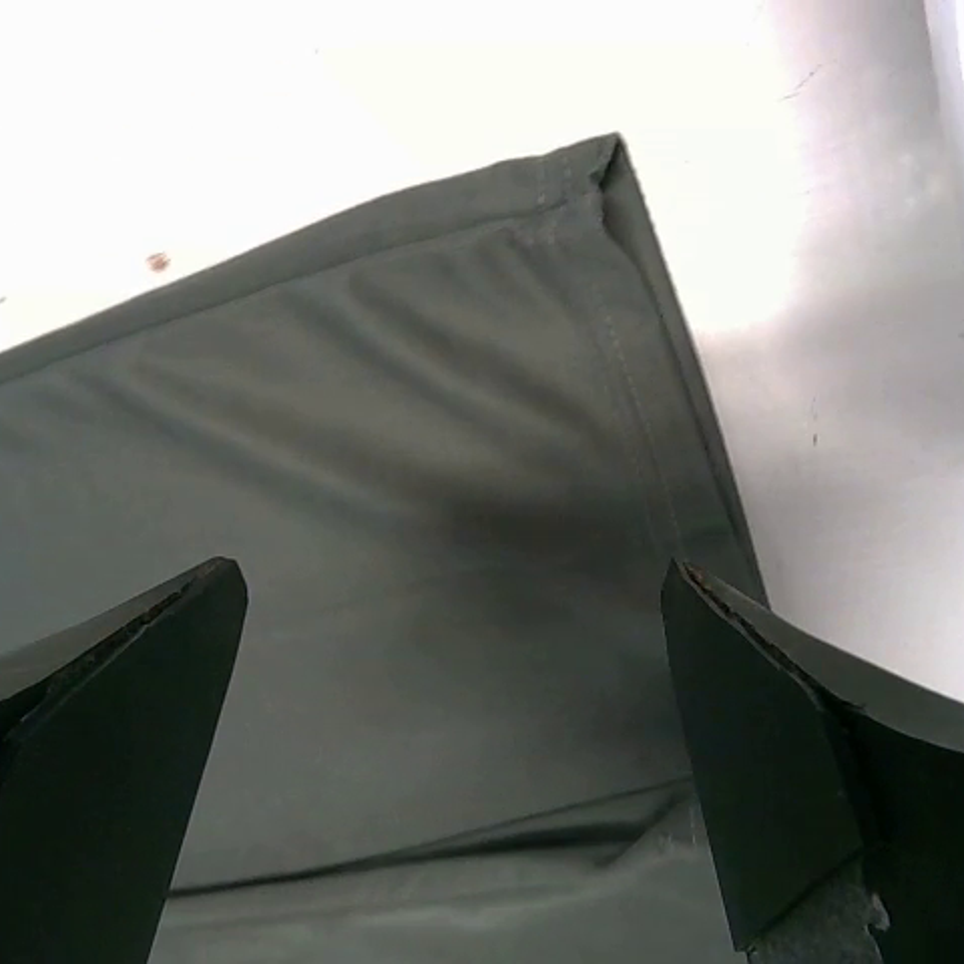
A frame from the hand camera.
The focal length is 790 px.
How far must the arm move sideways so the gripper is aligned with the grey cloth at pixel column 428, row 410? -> 1.0 centimeters left
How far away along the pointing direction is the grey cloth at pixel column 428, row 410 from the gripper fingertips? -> 7.5 centimeters
